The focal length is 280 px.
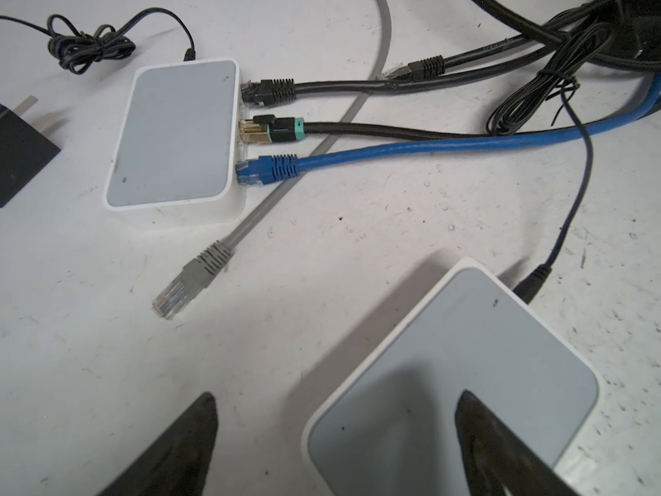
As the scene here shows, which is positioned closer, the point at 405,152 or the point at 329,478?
the point at 329,478

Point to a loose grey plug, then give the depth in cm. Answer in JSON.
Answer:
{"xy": [175, 293], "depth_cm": 14.6}

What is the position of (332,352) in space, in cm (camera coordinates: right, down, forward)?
(0.1, 4.7, 13.8)

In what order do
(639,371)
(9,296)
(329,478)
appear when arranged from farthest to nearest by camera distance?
(9,296) → (639,371) → (329,478)

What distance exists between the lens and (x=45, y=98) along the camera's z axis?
0.698 ft

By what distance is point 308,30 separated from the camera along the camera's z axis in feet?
0.74

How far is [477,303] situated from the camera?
0.395 feet

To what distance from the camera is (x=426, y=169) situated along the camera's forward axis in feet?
0.56

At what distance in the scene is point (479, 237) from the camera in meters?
0.15

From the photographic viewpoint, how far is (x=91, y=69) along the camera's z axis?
0.22m

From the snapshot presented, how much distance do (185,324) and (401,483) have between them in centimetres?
11.7

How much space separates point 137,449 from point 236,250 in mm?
94

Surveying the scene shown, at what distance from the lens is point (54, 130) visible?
0.20 m

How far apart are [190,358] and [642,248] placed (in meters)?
0.24

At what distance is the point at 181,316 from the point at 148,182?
69mm

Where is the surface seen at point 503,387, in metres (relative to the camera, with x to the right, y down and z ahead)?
(0.066, 0.050, 0.109)

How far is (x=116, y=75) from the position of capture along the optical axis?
0.714 feet

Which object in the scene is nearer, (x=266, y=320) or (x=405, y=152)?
(x=266, y=320)
